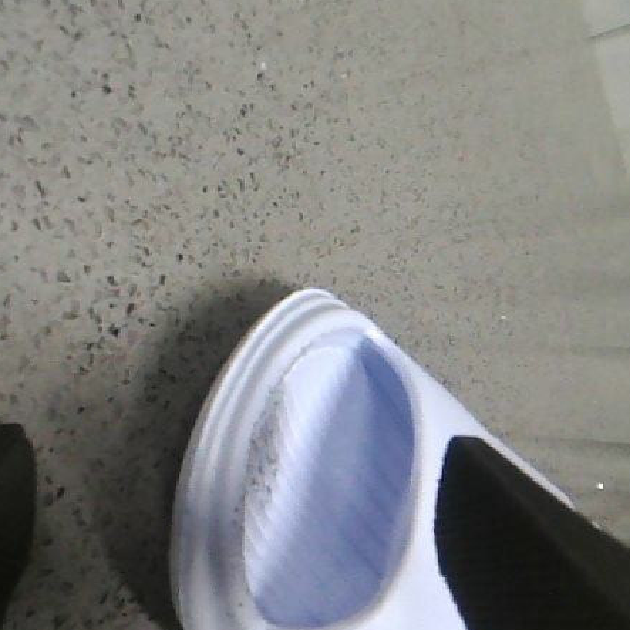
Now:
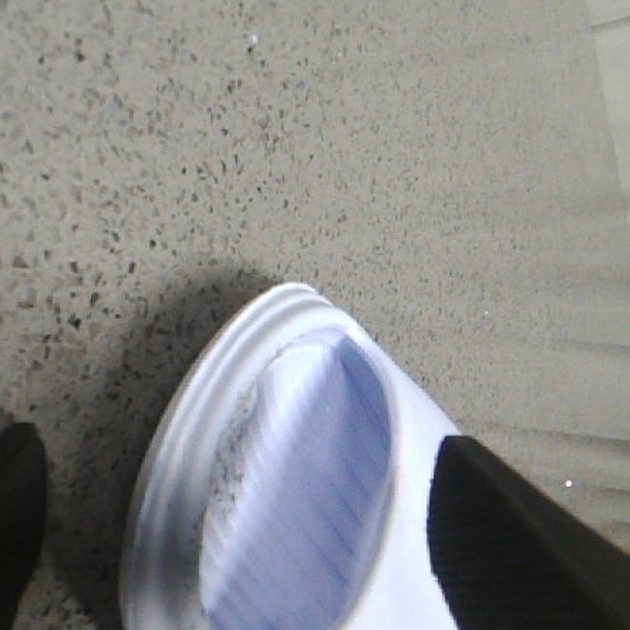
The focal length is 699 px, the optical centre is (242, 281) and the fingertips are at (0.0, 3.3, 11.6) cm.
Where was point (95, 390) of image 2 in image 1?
[136, 393]
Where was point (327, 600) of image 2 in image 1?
[361, 589]
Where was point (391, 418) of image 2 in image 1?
[415, 418]
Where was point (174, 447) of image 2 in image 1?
[211, 440]
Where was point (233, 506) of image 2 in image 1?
[270, 498]
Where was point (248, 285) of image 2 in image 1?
[270, 294]
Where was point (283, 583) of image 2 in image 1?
[319, 572]
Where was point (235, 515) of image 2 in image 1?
[271, 507]
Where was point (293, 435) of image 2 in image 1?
[321, 432]
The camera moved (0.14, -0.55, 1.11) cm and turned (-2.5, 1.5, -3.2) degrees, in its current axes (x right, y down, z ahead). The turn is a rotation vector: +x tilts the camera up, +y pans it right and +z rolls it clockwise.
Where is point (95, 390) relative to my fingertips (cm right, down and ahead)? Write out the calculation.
In image 1: (136, 393)
Lens distortion: small
With the camera's turn undone = (136, 393) rotated by (2.5, -1.5, 3.2) degrees = (113, 356)
Disparity in y = 356 - 390 = -34 px
Pixels from centre = 356 - 281 = 75 px
Depth = (focal length · move down - pixels from centre · move ahead) / disparity = (699 · (-0.55) - 75 · 1.11) / (-34) = (-384.45 - 83.25) / (-34) = -467.7 / (-34) = 13.8 cm
Right of the camera = (x - centre x) · depth / focal length = (95 - 242) · 13.8 / 699 = -2.9 cm
Down from the camera = (y - centre y) · depth / focal length = (390 - 281) · 13.8 / 699 = 2.2 cm
Offset = (right, down, depth) - fingertips = (-2.9, 2.2, 13.8) - (0.0, 3.3, 11.6) = (-2.9, -1.1, 2.2) cm
Would closing now pinch that exact spot? no
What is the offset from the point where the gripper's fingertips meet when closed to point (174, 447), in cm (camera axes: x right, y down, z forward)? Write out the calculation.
In image 1: (211, 440)
Lens distortion: small
With the camera's turn undone = (211, 440) rotated by (2.5, -1.5, 3.2) degrees = (185, 406)
Disparity in y = 406 - 447 = -41 px
Pixels from centre = 406 - 281 = 125 px
Depth = (focal length · move down - pixels from centre · move ahead) / disparity = (699 · (-0.55) - 125 · 1.11) / (-41) = (-384.45 - 138.75) / (-41) = -523.2 / (-41) = 12.8 cm
Right of the camera = (x - centre x) · depth / focal length = (174 - 242) · 12.8 / 699 = -1.2 cm
Down from the camera = (y - centre y) · depth / focal length = (447 - 281) · 12.8 / 699 = 3.0 cm
Offset = (right, down, depth) - fingertips = (-1.2, 3.0, 12.8) - (0.0, 3.3, 11.6) = (-1.2, -0.3, 1.2) cm
Would closing now pinch that exact spot? maybe
